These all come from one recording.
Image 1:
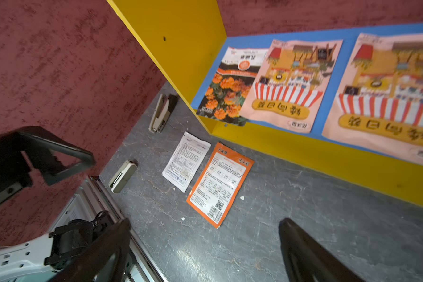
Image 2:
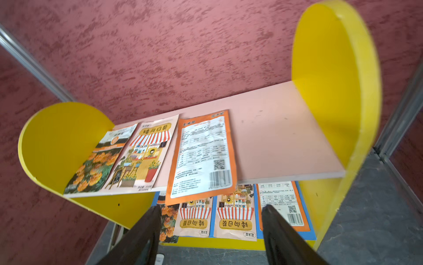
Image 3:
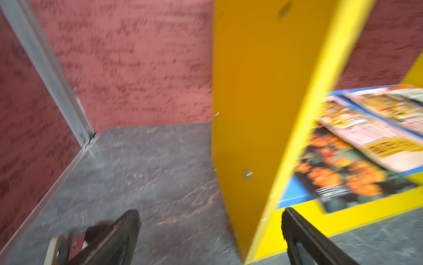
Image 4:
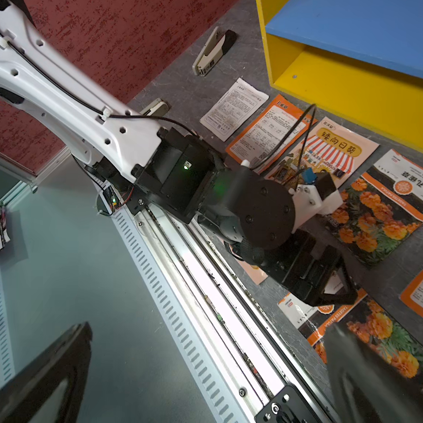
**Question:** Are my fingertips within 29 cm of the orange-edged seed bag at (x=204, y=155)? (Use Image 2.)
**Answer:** Yes

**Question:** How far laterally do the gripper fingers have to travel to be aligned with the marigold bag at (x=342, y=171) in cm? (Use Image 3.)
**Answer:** With respect to the gripper tips, the lateral displacement of the marigold bag at (x=342, y=171) is 13.9 cm to the right.

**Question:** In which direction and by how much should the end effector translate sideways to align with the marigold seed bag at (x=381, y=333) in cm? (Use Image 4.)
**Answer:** The side offset from the fingertips to the marigold seed bag at (x=381, y=333) works out to 24.5 cm to the right.

